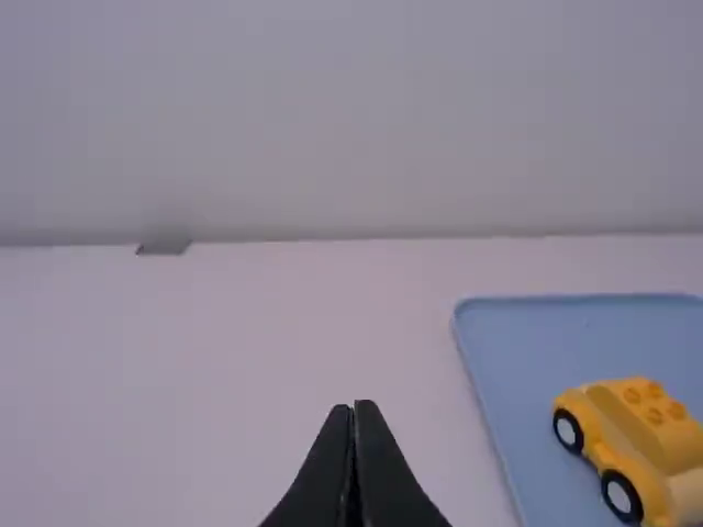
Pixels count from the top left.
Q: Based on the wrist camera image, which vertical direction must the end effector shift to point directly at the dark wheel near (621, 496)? down
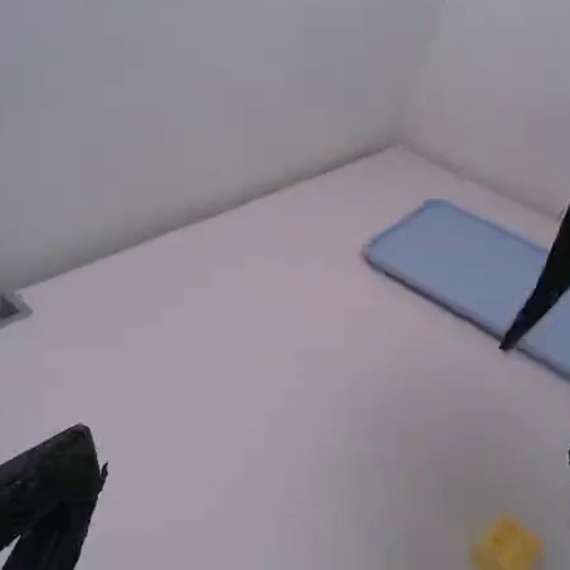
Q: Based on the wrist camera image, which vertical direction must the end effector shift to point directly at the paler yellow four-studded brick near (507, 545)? down
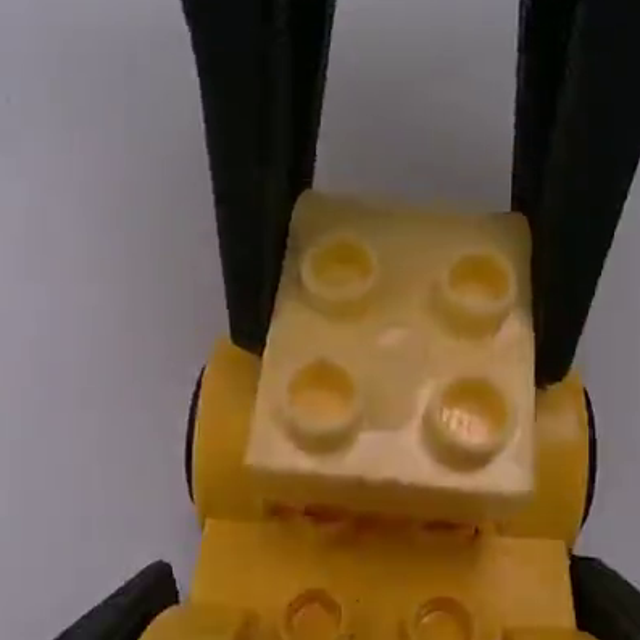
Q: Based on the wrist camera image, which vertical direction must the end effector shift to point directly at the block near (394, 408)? up
